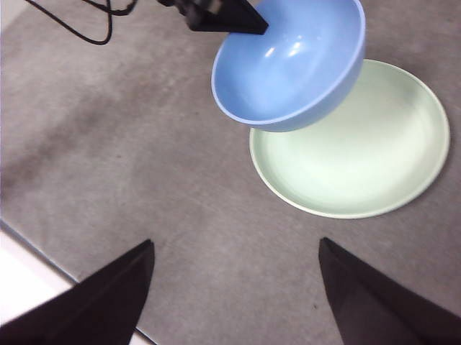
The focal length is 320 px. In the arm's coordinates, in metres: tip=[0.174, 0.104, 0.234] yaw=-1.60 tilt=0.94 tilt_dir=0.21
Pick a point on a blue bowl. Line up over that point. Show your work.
Blue bowl: pixel (277, 80)
Spot straight below the gripper: (306, 317)
Error right in the image ≈ 0.003 m
Error up in the image ≈ 0.215 m
Image right, in the arm's axes = (cos(yaw), sin(yaw)) = (cos(-1.60), sin(-1.60)) = (-0.029, -1.000)
Image up, in the arm's axes = (-sin(yaw), cos(yaw)) = (1.000, -0.029)
Move = error right × image right + error up × image up = 0.003 × (-0.029, -1.000) + 0.215 × (1.000, -0.029) = (0.215, -0.009) m
New position = tip + move = (0.174, 0.104) + (0.215, -0.009) = (0.389, 0.095) m
Distance to move = √(0.215² + (-0.009)²) = 0.215 m
Already lined up (within 0.02 m)? 0.215 ≥ 0.02, so no
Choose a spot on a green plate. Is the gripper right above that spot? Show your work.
Green plate: pixel (362, 162)
Spot straight below the gripper: (306, 317)
Error right in the image ≈ 0.076 m
Error up in the image ≈ 0.148 m
Image right, in the arm's axes = (cos(yaw), sin(yaw)) = (cos(-1.60), sin(-1.60)) = (-0.029, -1.000)
Image up, in the arm's axes = (-sin(yaw), cos(yaw)) = (1.000, -0.029)
Move = error right × image right + error up × image up = 0.076 × (-0.029, -1.000) + 0.148 × (1.000, -0.029) = (0.146, -0.080) m
New position = tip + move = (0.174, 0.104) + (0.146, -0.080) = (0.320, 0.024) m
Distance to move = √(0.146² + (-0.080)²) = 0.166 m
Lined up (within 0.02 m)? 0.166 ≥ 0.02, so no
